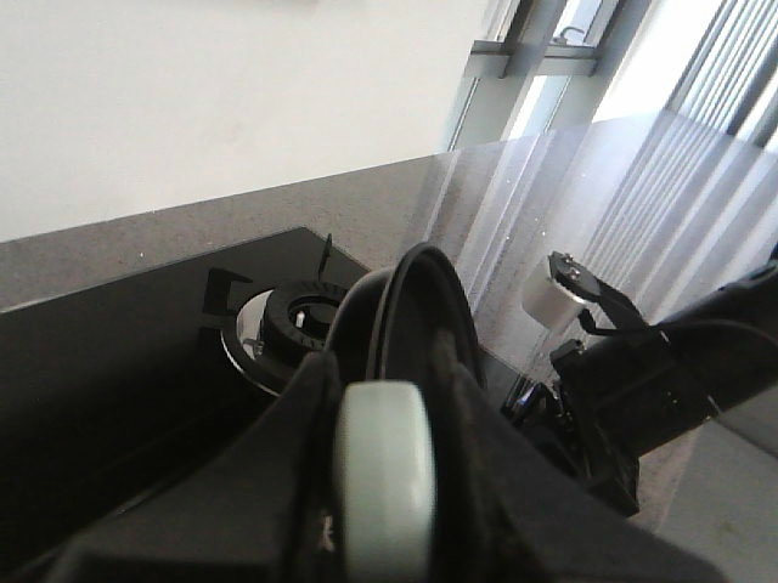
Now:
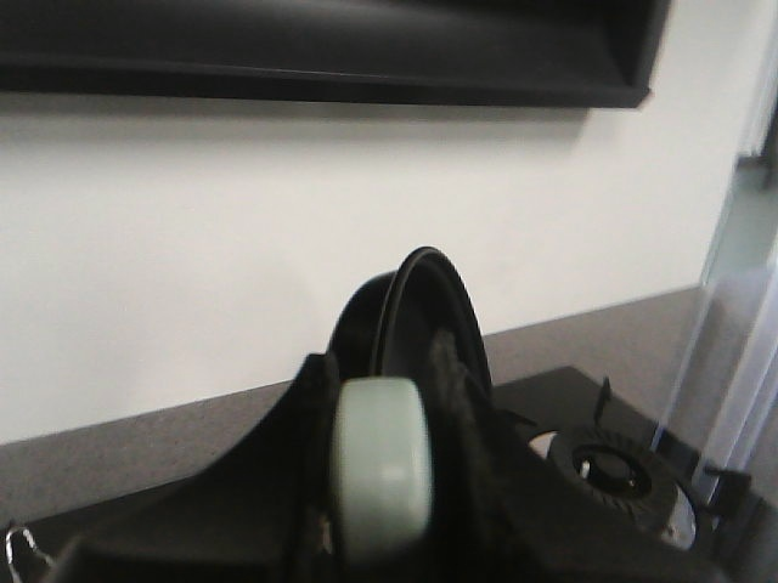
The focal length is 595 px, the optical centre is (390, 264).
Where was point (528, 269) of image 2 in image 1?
[265, 127]
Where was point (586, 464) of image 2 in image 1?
[301, 315]
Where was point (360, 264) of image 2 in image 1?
[48, 105]
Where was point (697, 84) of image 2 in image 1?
out of view
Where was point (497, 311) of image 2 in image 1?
[233, 171]
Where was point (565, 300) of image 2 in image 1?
[308, 163]
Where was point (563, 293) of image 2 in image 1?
[305, 156]
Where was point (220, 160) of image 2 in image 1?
out of view
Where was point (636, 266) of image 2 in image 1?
[378, 133]
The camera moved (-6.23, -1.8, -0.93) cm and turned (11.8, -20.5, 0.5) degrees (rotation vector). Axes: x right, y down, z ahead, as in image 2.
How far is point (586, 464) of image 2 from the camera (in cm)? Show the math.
Same point in image 1: (301, 315)
Lens distortion: small
Corrected for the turn = (301, 315) rotated by (-11.8, 20.5, -0.5) degrees = (519, 445)
Parallax in x = 519 - 586 = -67 px
Pixels from centre = 519 - 390 = 129 px
Depth = (focal length * move right - pixels from centre * move ahead) / parallax = (595 * (-6.23) - 129 * (-0.93)) / (-67) = (-3706.85 - (-119.97)) / (-67) = -3586.88 / (-67) = 53.5 cm
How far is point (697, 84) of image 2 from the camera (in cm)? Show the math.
Same point in image 1: out of view, so can't triangulate
Estimated depth: about 84.1 cm
